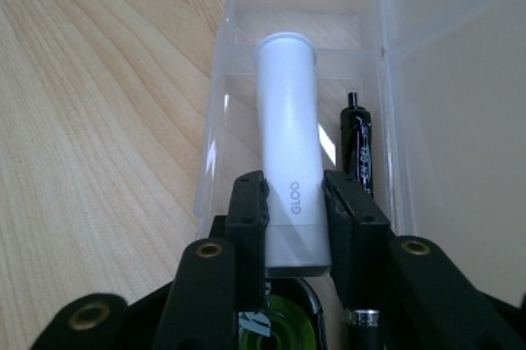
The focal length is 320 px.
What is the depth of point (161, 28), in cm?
16.4
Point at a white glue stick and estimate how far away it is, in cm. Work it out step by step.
Location: (287, 122)
Endpoints: (286, 32), (298, 275)
Span in pixels = sqrt((298 - 286)^2 + (275 - 32)^2) = 243 px
Actual span ≈ 7.0 cm
Depth = focal length * actual span / span in pixels = 320 * 7.0 / 243 = 9.2 cm
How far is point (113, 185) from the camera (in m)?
0.137
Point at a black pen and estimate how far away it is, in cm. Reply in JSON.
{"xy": [356, 150], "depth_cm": 12.8}
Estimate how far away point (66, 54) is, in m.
0.159
